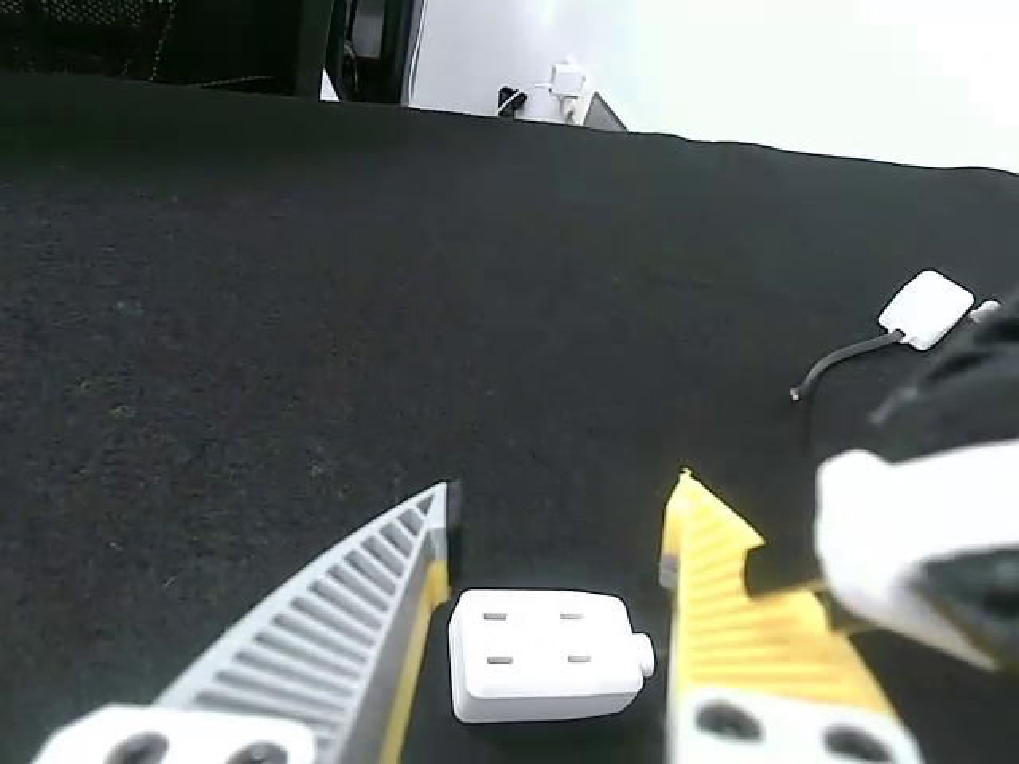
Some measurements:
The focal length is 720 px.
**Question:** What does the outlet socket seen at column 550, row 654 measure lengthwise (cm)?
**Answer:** ~5.6 centimeters

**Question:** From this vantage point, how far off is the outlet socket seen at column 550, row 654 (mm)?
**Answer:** ~188 millimeters

